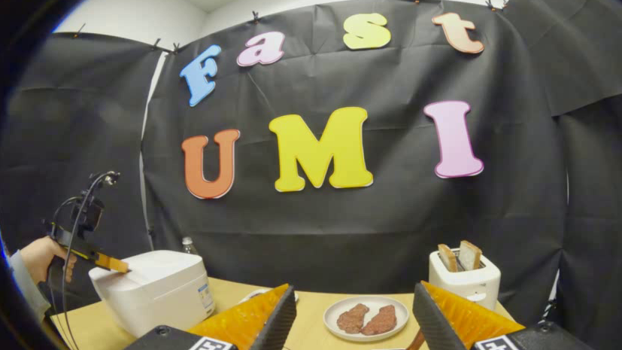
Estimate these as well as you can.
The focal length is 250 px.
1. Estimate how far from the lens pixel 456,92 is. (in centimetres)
71 cm
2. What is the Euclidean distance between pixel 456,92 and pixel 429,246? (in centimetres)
63 cm
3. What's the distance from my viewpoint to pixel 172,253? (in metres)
0.58 m
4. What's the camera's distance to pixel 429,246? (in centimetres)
70 cm
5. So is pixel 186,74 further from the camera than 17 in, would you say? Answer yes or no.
yes
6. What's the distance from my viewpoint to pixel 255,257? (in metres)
0.87 m
